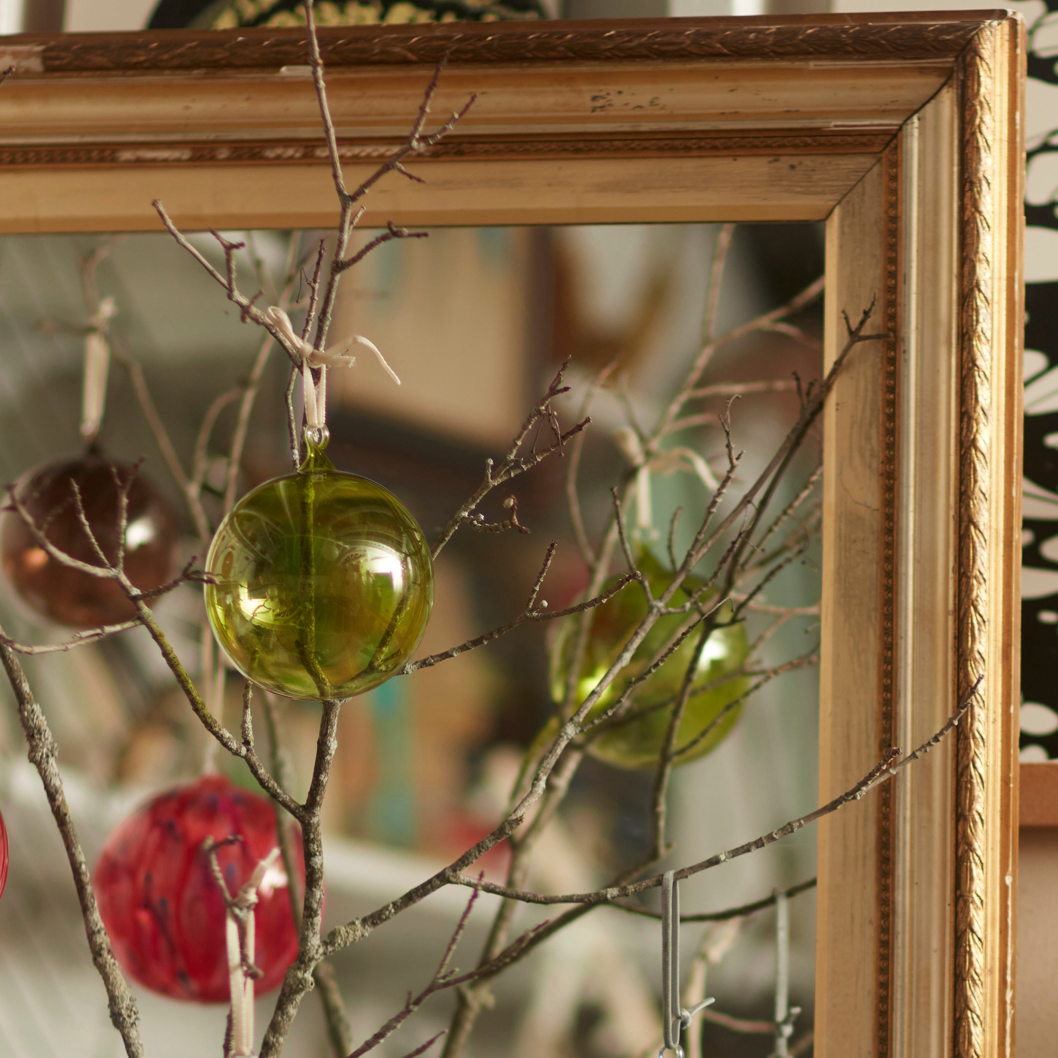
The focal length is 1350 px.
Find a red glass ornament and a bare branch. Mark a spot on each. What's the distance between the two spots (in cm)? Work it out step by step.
Red glass ornament: pixel (188, 893), depth: about 55.4 cm
Bare branch: pixel (750, 846), depth: about 44.5 cm
Offset across the image: about 21.8 cm
Depth offset = 55.4 - 44.5 = 10.9 cm
Straight-line distance = sqrt(offset across the image^2 + depth offset^2) = sqrt(21.8^2 + 10.9^2) = 24.4 cm
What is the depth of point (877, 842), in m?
0.533
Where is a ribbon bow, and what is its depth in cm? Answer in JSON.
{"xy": [320, 363], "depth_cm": 42.9}
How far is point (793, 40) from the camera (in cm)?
53.8
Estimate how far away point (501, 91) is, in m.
0.549
